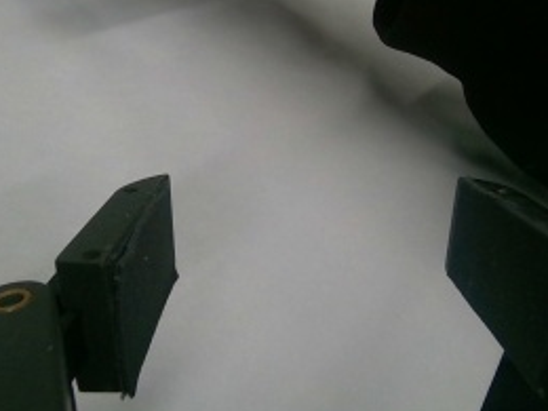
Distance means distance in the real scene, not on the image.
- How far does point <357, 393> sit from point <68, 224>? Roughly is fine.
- Around 12 centimeters
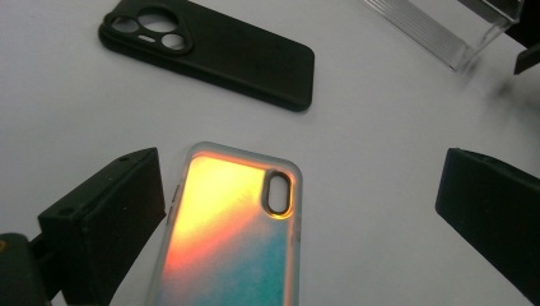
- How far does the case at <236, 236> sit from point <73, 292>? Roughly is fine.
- Around 10 centimeters
